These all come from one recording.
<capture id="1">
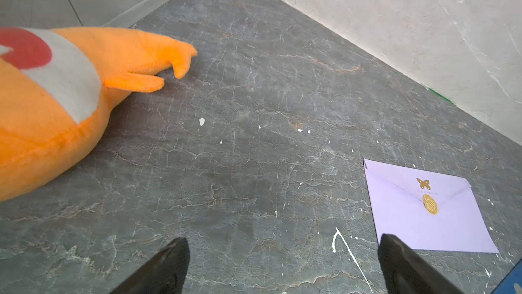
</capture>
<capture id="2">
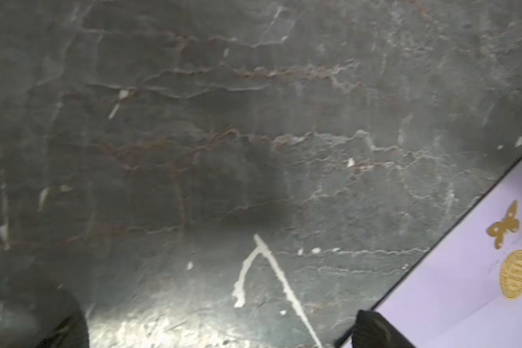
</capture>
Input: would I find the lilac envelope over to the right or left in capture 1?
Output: right
